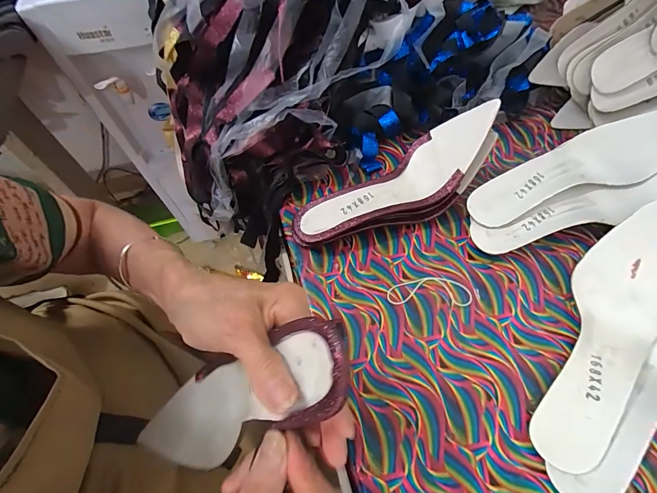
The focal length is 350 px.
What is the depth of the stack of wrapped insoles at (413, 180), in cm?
39.8
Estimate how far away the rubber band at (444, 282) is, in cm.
37.9
